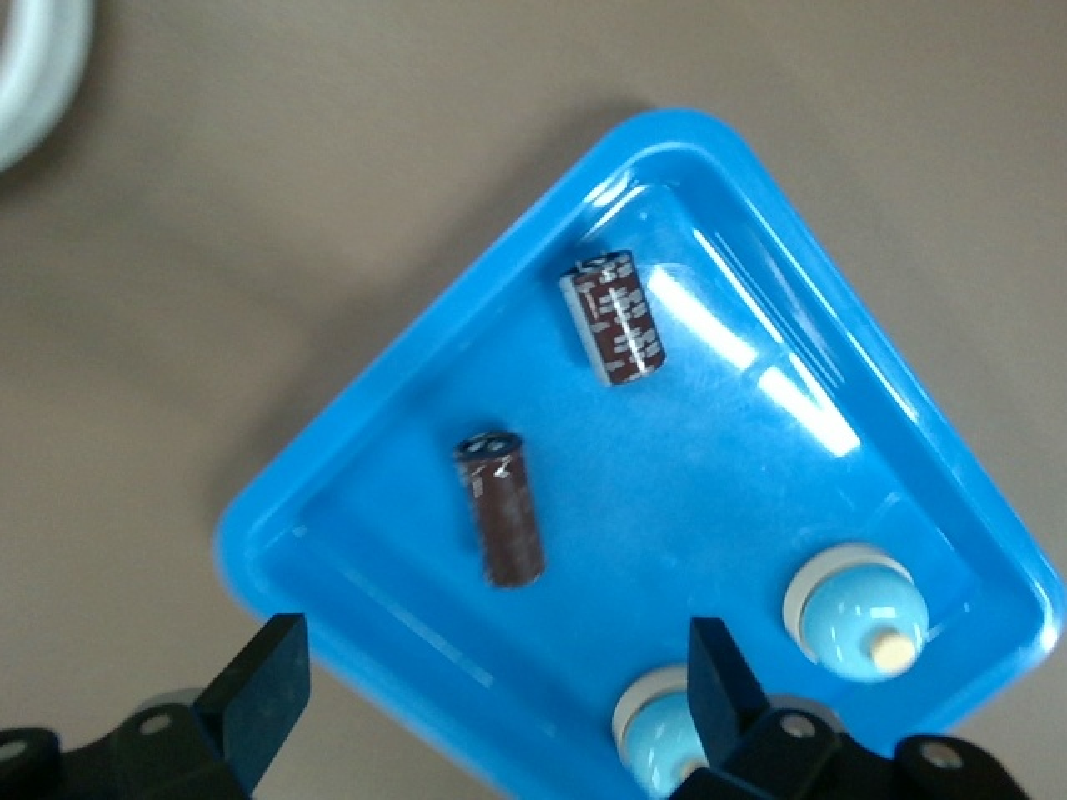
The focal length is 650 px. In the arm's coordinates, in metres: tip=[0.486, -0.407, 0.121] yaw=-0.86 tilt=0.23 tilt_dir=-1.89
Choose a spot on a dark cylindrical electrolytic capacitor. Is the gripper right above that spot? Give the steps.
Dark cylindrical electrolytic capacitor: at (490, 462)
Spot straight below the gripper: (482, 492)
Gap right in the picture ~ 0.003 m
Gap up in the picture ~ 0.013 m
Picture right, in the arm's axes = (cos(yaw), sin(yaw)) = (cos(-0.86), sin(-0.86)) = (0.652, -0.758)
Picture up, in the arm's axes = (-sin(yaw), cos(yaw)) = (0.758, 0.652)
Move = gap right * picture right + gap up * picture up = 0.003 * (0.652, -0.758) + 0.013 * (0.758, 0.652) = (0.012, 0.006) m
New position = tip + move = (0.486, -0.407) + (0.012, 0.006) = (0.498, -0.401) m
Distance to move = sqrt(0.012**2 + 0.006**2) = 0.013 m
Lined up (within 0.02 m)? 0.013 < 0.02, so yes
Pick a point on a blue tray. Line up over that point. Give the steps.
Blue tray: at (784, 437)
Spot straight below the gripper: (482, 492)
Gap right in the picture ~ 0.140 m
Gap up in the picture ~ 0.006 m
Picture right, in the arm's axes = (cos(yaw), sin(yaw)) = (cos(-0.86), sin(-0.86)) = (0.652, -0.758)
Picture up, in the arm's axes = (-sin(yaw), cos(yaw)) = (0.758, 0.652)
Move = gap right * picture right + gap up * picture up = 0.140 * (0.652, -0.758) + 0.006 * (0.758, 0.652) = (0.096, -0.102) m
New position = tip + move = (0.486, -0.407) + (0.096, -0.102) = (0.582, -0.509) m
Distance to move = sqrt(0.096**2 + (-0.102)**2) = 0.140 m
Lined up to begin with (within 0.02 m)? 0.140 >= 0.02, so no
